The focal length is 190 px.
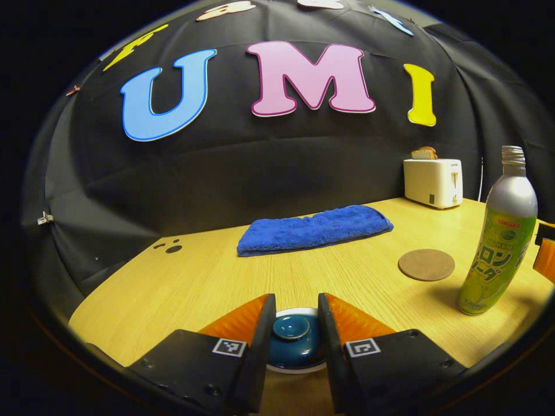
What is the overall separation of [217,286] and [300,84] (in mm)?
567

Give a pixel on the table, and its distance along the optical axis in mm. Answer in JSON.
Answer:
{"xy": [199, 283], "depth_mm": 289}

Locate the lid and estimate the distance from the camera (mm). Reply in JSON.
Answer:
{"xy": [292, 338], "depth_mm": 94}

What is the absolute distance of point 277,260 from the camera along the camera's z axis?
1.141ft

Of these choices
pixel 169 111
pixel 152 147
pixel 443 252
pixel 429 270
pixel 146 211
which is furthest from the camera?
pixel 146 211

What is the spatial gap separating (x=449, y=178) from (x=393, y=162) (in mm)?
208

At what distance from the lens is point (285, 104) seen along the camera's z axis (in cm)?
41.4

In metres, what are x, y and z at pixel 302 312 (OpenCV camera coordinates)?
(0.019, 0.102, 0.133)

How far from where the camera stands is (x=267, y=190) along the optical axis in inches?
20.26

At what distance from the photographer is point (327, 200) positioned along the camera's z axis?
0.54 m

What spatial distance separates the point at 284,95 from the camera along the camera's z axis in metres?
0.40

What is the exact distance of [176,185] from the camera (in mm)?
475

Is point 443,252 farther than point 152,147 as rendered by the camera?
No

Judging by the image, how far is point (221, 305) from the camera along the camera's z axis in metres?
0.22

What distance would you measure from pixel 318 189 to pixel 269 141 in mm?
212

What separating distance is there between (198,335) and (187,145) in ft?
1.63

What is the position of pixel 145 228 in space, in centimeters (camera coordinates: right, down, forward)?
(-46.7, 7.8, 52.0)

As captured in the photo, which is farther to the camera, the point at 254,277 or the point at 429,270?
the point at 254,277

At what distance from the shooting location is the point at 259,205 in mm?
532
